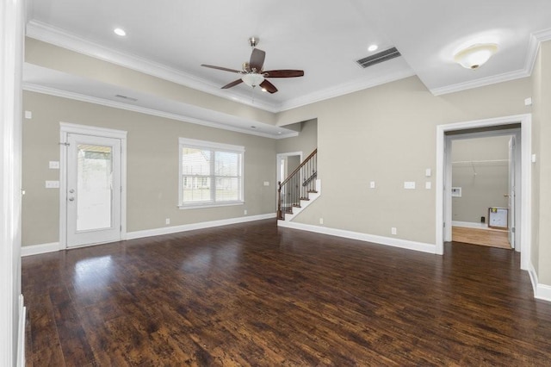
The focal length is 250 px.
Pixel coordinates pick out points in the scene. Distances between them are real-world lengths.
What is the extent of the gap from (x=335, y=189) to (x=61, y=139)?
5572 mm

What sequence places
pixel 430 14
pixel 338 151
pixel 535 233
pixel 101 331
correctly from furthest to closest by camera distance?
pixel 338 151
pixel 535 233
pixel 430 14
pixel 101 331

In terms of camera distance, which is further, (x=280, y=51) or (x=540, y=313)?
(x=280, y=51)

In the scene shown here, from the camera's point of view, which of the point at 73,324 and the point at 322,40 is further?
the point at 322,40

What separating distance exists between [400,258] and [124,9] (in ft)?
17.8

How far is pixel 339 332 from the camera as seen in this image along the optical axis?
2172 millimetres

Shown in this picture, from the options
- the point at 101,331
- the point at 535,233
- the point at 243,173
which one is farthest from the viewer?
the point at 243,173

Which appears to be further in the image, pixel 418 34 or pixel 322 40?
pixel 322 40

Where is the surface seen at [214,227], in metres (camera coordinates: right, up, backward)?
(-1.64, -1.20, -6.82)

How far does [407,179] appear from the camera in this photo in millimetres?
4867

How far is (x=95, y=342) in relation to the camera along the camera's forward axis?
2.04m

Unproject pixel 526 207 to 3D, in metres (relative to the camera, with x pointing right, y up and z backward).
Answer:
(3.69, -0.35, -3.71)

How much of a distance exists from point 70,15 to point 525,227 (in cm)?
702

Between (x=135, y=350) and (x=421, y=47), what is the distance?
4402 millimetres

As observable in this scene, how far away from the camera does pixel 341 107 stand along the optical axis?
583 centimetres

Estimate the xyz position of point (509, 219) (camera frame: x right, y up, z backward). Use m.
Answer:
(5.00, -0.76, -5.39)

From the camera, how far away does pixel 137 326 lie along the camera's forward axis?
2254 millimetres

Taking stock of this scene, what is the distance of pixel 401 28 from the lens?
2.85m

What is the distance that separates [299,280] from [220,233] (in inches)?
126

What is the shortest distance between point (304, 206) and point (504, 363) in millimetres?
4892

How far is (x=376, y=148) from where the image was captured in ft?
17.3

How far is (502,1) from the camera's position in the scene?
7.84 feet

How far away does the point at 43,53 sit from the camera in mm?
3619
